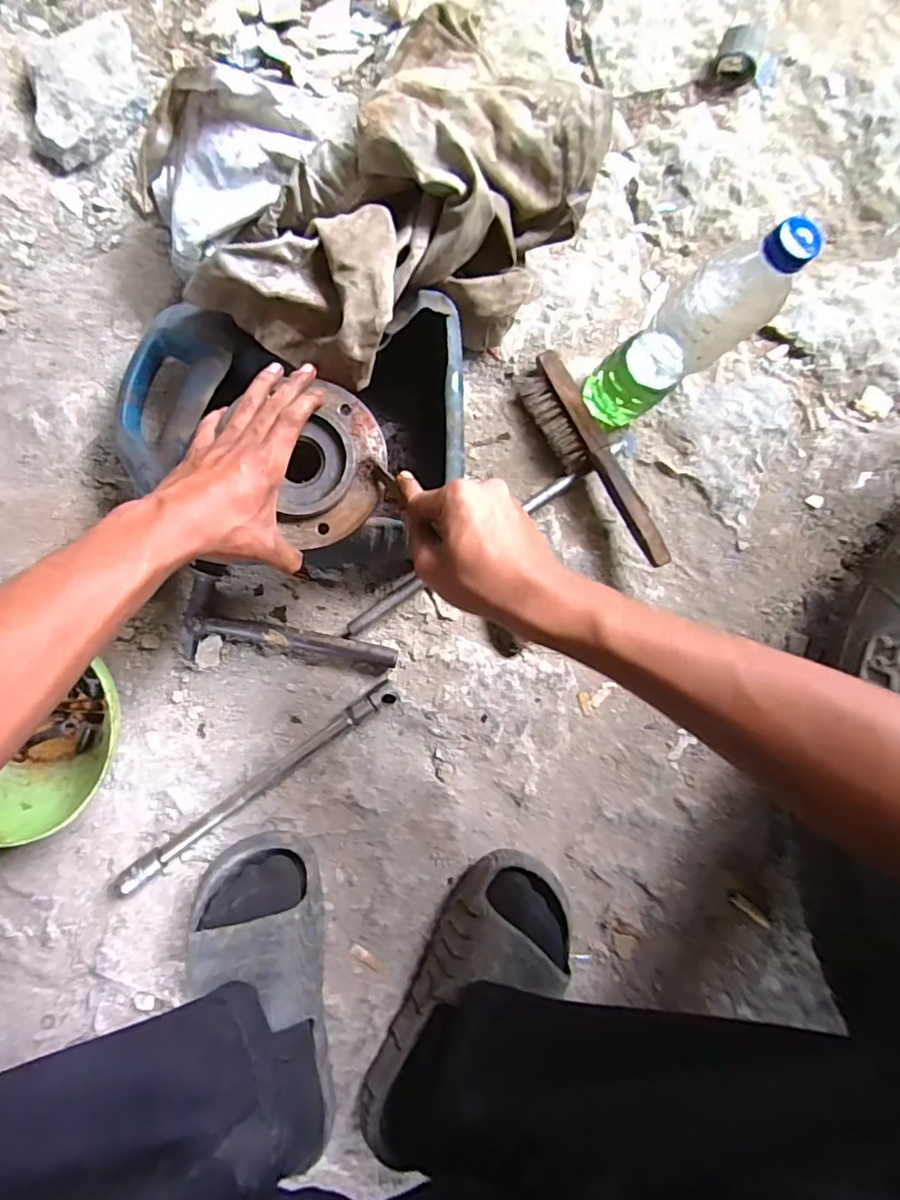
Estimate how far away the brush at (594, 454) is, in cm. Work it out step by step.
Edge pixels: (533, 370), (661, 567)
Physical size across the view: about 23.4 cm
Size in pixels = sqrt((661 - 533)^2 + (567 - 370)^2) = 235 px
Focal length: about 560 px
Depth = focal length * physical size / size in pixels = 560 * 23.4 / 235 = 55.8 cm
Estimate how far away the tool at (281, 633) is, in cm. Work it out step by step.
Edge pixels: (185, 634), (395, 652)
Physical size across the view: about 20.3 cm
Size in pixels = sqrt((395 - 185)^2 + (652 - 634)^2) = 211 px
Depth = focal length * physical size / size in pixels = 560 * 20.3 / 211 = 53.9 cm
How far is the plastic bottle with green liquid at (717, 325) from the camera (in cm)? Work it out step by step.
Edge pixels: (586, 407), (822, 231)
Physical size across the view: about 25.0 cm
Size in pixels = sqrt((822 - 586)^2 + (407 - 231)^2) = 294 px
Depth = focal length * physical size / size in pixels = 560 * 25.0 / 294 = 47.6 cm
